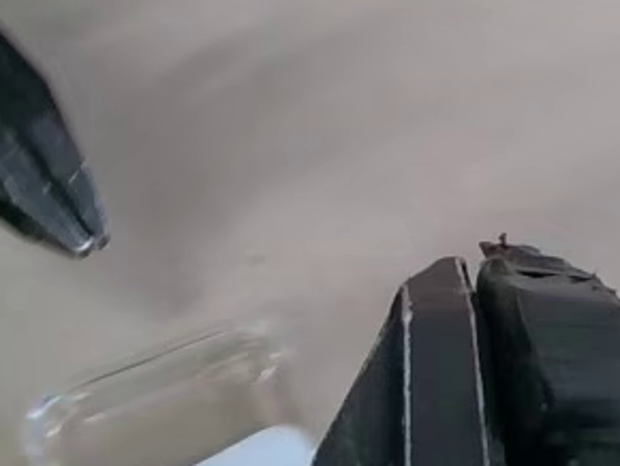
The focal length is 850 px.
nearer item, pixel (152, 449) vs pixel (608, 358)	Pixel (608, 358)
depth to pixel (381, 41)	27.3 centimeters
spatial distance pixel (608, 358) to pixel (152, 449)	14.9 centimeters
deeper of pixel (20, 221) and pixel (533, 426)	Pixel (20, 221)
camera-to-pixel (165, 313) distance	21.7 centimeters
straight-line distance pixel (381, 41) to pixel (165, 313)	11.6 centimeters
